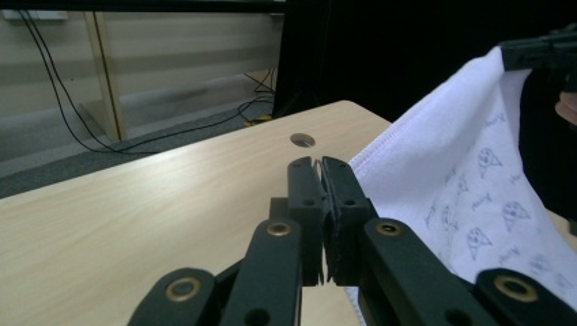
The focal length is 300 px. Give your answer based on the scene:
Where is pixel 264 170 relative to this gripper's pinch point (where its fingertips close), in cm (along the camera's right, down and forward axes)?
(-4.9, 0.4, 36.9)

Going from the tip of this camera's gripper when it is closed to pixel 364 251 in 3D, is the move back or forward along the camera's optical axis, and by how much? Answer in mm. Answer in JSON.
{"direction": "back", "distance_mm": 42}

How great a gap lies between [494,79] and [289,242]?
30.0 centimetres

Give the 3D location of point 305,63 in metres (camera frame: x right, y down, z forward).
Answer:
(0.086, -0.514, 1.513)

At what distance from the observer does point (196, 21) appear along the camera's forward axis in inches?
56.90

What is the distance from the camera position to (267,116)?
198.9 centimetres

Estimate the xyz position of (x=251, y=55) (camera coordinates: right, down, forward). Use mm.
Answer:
(-232, -668, 1816)

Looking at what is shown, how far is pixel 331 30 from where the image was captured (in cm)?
143.8

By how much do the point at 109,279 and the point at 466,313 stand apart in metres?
0.34

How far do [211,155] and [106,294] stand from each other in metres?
0.25

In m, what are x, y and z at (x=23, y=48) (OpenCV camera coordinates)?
(-0.944, -0.411, 1.046)

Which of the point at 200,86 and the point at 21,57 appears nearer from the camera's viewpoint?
the point at 21,57

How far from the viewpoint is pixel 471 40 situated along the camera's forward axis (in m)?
1.06

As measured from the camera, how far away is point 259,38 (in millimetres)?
1791

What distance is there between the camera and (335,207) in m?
0.08

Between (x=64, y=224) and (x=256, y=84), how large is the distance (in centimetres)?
204.8

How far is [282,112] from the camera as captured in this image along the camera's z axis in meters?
1.53

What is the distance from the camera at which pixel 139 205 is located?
382mm

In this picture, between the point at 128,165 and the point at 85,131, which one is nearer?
the point at 128,165

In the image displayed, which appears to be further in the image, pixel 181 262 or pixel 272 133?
pixel 272 133

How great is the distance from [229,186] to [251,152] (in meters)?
0.10

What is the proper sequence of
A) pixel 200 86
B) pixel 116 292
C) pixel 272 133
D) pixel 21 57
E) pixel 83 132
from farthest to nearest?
1. pixel 200 86
2. pixel 83 132
3. pixel 21 57
4. pixel 272 133
5. pixel 116 292

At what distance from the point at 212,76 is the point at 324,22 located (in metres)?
0.70

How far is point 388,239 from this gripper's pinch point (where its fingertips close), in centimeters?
5.0

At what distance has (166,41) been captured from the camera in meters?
1.40

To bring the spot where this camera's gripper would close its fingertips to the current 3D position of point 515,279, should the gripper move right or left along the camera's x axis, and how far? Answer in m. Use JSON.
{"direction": "right", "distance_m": 0.033}

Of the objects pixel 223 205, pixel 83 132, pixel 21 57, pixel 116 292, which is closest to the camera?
pixel 116 292
